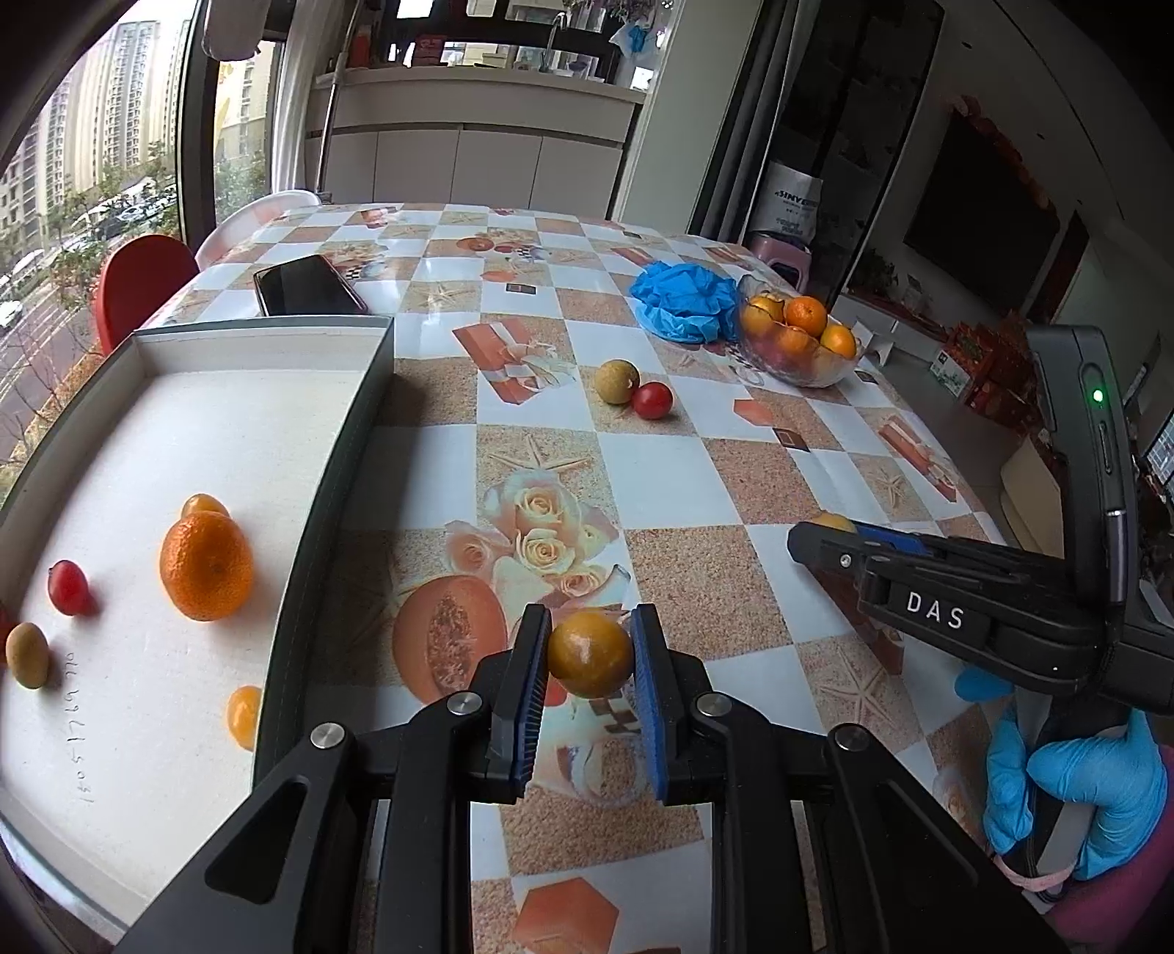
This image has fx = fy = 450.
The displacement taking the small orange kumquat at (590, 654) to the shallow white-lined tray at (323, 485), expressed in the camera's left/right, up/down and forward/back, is 9 cm left, 4 cm up and 3 cm forward.
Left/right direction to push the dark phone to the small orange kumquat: right.
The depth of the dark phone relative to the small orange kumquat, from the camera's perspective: farther.
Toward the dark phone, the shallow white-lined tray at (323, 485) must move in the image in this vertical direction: up.
